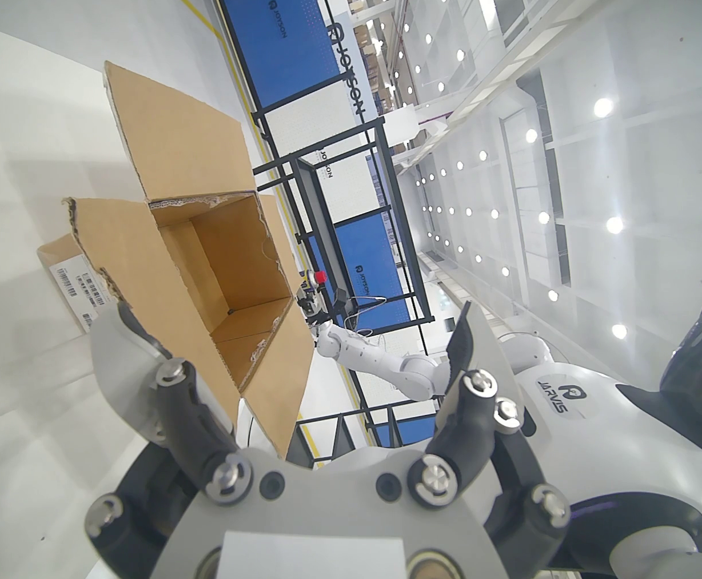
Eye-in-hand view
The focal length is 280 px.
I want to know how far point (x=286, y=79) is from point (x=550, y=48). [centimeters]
355.7 centimeters
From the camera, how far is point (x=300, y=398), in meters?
0.459 meters
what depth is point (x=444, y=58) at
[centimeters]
475.7 centimeters
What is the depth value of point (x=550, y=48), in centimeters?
351.0 centimeters
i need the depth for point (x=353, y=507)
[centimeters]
5.2 centimeters
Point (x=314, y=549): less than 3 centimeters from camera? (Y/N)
N
